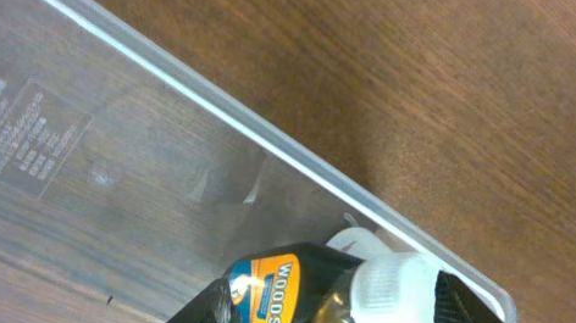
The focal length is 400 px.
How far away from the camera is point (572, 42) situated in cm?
24.4

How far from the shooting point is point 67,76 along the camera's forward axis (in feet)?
0.62

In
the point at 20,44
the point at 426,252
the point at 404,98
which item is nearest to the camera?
the point at 20,44

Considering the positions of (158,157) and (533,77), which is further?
(533,77)

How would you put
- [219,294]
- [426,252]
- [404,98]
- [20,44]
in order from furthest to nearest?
[426,252] > [404,98] > [20,44] > [219,294]

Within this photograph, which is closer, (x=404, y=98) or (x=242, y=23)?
(x=242, y=23)

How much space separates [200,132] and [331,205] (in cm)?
8.4

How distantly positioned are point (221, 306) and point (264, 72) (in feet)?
0.47

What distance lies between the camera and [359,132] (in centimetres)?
22.5

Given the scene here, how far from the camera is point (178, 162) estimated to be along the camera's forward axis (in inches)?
8.15

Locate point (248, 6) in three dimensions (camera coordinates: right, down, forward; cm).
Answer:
(-2.0, -7.8, 20.0)

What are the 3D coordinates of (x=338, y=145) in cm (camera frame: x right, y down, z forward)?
(2.9, -0.9, 22.4)

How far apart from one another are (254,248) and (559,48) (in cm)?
23.1

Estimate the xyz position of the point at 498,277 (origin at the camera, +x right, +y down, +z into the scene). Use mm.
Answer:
(148, 81, 267)

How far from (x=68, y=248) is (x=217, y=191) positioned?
0.08 meters

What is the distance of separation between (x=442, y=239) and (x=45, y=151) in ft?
0.75

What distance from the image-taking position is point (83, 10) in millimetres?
186

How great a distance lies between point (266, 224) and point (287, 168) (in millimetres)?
34

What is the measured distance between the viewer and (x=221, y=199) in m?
0.21

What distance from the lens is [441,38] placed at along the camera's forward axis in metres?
0.22

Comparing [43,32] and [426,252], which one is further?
[426,252]

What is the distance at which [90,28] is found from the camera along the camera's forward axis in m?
0.19

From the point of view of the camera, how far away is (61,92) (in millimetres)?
190
